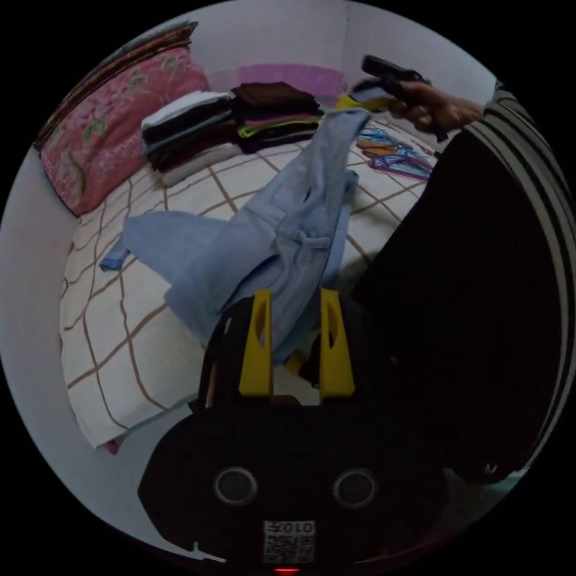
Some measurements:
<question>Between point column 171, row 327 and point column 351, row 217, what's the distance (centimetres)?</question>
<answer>About 52.9 cm</answer>
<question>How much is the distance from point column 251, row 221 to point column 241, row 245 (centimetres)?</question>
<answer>About 7.7 cm</answer>
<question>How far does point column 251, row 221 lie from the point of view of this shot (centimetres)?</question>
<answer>About 39.1 cm</answer>
